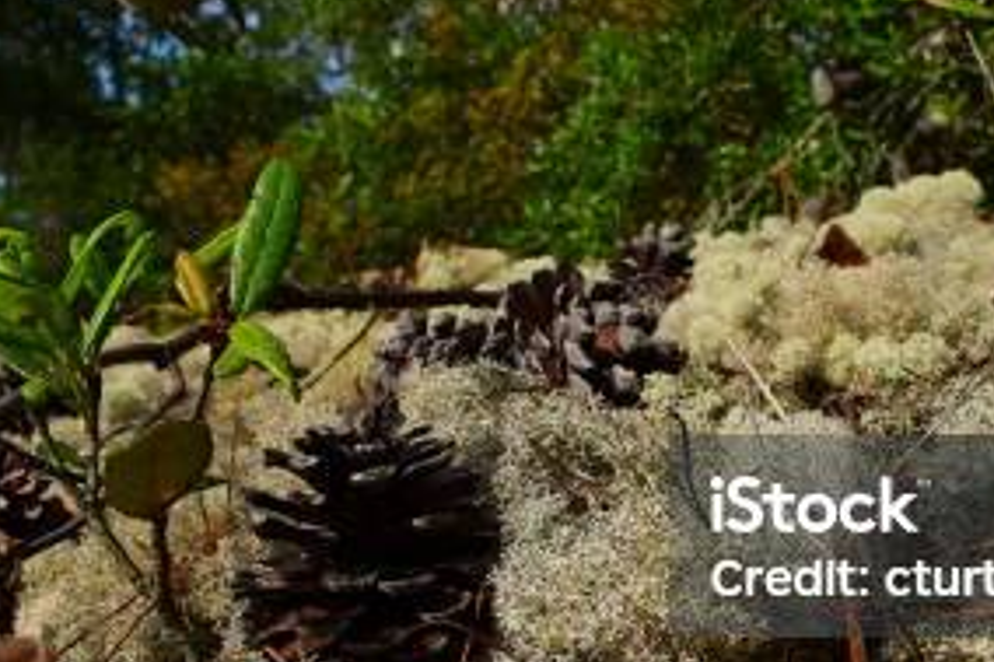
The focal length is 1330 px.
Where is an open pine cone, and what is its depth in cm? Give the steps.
Location: (561, 323)
Endpoints: (376, 362), (687, 278)
Size in pixels = sqrt((687 - 376)^2 + (362 - 278)^2) = 322 px
Real size ≈ 12.5 cm
Depth = focal length * real size / size in pixels = 1330 * 12.5 / 322 = 51.6 cm
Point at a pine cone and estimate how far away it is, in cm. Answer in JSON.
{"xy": [372, 558], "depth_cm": 35.4}
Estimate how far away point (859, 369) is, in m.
0.425
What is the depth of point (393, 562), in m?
0.354
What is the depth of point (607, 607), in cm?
29.9
